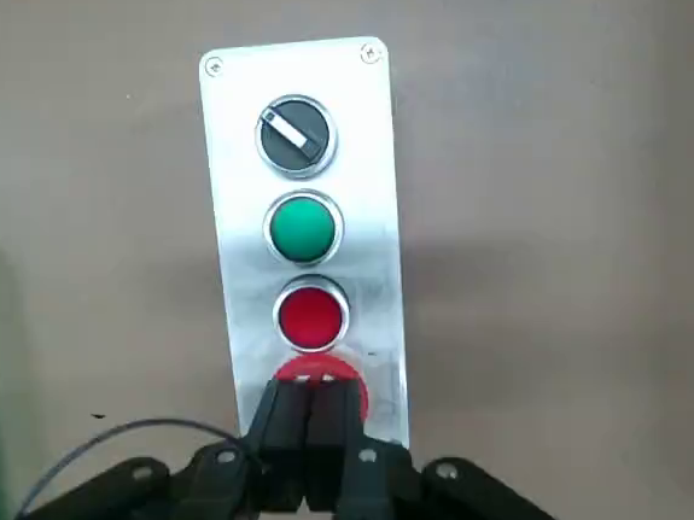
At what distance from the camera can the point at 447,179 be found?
24.2 cm

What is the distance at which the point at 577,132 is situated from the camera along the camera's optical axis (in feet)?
0.78

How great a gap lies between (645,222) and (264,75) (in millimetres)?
206

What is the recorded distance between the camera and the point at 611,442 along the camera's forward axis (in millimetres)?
263

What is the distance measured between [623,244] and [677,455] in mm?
127

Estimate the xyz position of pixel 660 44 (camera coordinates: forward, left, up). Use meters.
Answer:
(0.230, -0.155, 0.107)

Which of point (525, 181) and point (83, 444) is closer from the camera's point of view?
point (525, 181)

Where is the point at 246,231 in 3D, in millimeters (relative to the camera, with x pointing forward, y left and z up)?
(177, 38, 11)

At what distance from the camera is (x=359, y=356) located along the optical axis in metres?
0.18

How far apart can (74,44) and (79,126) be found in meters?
0.04

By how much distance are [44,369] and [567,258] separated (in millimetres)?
298

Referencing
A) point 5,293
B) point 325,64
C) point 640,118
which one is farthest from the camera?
point 5,293

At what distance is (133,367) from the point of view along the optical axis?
0.860 ft

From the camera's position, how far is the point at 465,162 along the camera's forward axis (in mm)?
241

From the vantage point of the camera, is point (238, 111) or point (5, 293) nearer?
point (238, 111)

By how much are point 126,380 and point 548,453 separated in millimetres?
244

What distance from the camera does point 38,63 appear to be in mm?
238

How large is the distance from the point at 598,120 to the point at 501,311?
11.0 cm

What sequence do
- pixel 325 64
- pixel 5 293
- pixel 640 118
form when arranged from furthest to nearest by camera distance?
1. pixel 5 293
2. pixel 640 118
3. pixel 325 64

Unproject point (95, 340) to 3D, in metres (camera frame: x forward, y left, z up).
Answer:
(0.260, 0.142, -0.046)

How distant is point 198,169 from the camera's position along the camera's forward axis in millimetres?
244

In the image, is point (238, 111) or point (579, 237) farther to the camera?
point (579, 237)

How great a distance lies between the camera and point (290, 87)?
6.71 inches
